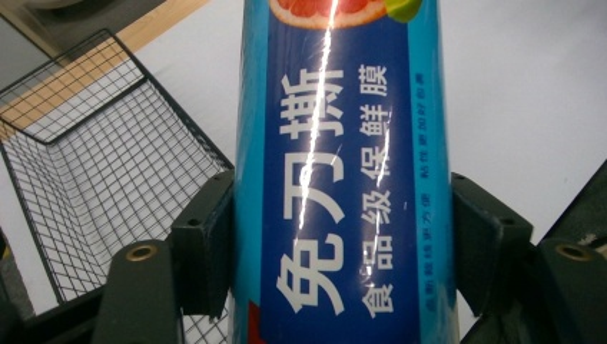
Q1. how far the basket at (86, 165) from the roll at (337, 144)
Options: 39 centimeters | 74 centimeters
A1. 39 centimeters

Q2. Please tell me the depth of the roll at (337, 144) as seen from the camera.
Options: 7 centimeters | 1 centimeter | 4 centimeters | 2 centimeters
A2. 7 centimeters

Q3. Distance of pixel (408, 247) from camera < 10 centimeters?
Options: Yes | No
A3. Yes

